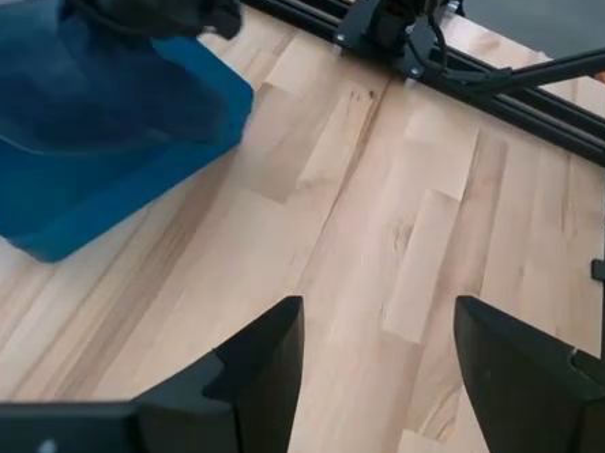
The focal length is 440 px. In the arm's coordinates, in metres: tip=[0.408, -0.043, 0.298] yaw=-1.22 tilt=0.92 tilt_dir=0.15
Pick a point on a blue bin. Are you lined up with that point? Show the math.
Blue bin: pixel (52, 199)
Going straight down, the gripper lands at: (262, 450)
Error right in the picture ≈ -0.217 m
Error up in the picture ≈ 0.206 m
Picture right, in the arm's axes = (cos(yaw), sin(yaw)) = (cos(-1.22), sin(-1.22)) = (0.344, -0.939)
Picture up, in the arm's axes = (-sin(yaw), cos(yaw)) = (0.939, 0.344)
Move = error right × picture right + error up × picture up = -0.217 × (0.344, -0.939) + 0.206 × (0.939, 0.344) = (0.119, 0.275) m
Goal = tip + move = (0.408, -0.043) + (0.119, 0.275) = (0.527, 0.232) m
Length of the move = √(0.119² + 0.275²) = 0.300 m
Lined up (within 0.02 m)? 0.300 ≥ 0.02, so no
